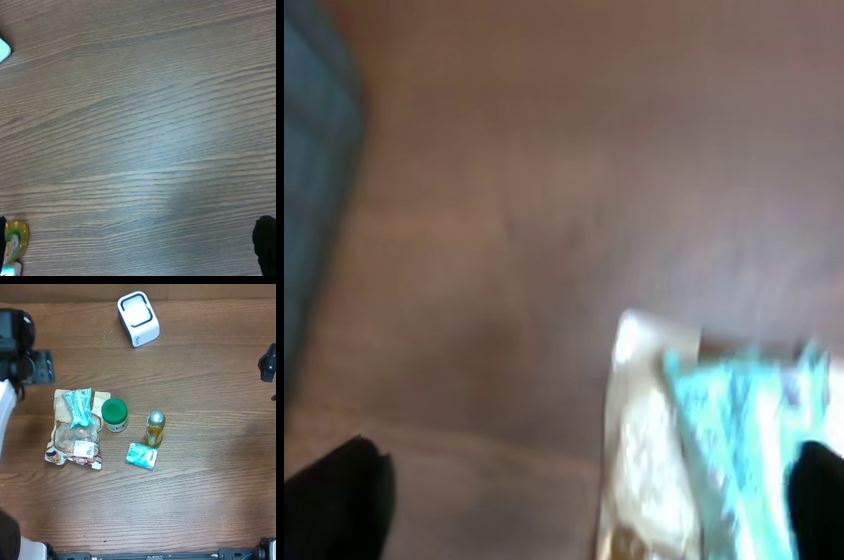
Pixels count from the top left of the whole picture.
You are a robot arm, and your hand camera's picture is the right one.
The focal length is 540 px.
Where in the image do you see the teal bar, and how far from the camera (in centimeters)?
[751,428], 24.9 centimeters

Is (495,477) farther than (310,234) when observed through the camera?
Yes

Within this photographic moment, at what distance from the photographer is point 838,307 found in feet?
0.954

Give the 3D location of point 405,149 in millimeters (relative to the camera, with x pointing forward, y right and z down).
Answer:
(322, -93, -77)

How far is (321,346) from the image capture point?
1.018 ft

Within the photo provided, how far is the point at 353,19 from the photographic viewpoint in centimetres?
33.6

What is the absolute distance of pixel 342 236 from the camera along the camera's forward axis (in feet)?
1.042

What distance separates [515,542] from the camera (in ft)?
0.948

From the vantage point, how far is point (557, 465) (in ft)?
0.959

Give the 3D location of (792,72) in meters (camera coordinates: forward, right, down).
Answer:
(0.309, 0.133, -0.120)

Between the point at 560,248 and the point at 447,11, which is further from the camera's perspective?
the point at 447,11

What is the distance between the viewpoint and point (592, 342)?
0.981 ft

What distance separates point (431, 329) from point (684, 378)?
0.462ft

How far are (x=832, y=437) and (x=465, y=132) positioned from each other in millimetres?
264

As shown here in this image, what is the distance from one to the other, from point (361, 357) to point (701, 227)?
0.204m

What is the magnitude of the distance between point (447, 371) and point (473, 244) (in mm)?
73

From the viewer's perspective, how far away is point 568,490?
290mm
